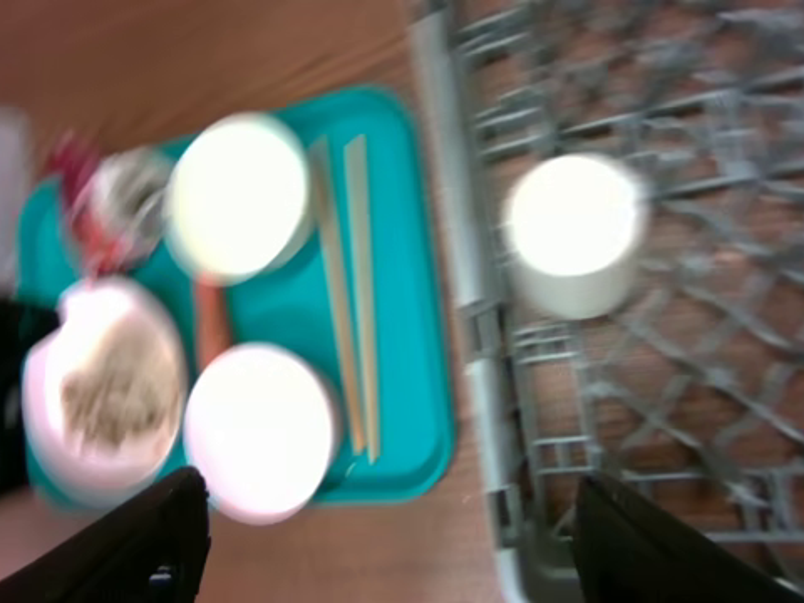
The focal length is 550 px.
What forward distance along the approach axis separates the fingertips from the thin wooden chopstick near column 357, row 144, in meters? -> 0.359 meters
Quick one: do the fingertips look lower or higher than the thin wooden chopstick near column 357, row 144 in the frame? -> lower
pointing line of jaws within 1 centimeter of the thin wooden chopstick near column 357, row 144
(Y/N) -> N
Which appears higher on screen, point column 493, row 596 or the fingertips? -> the fingertips
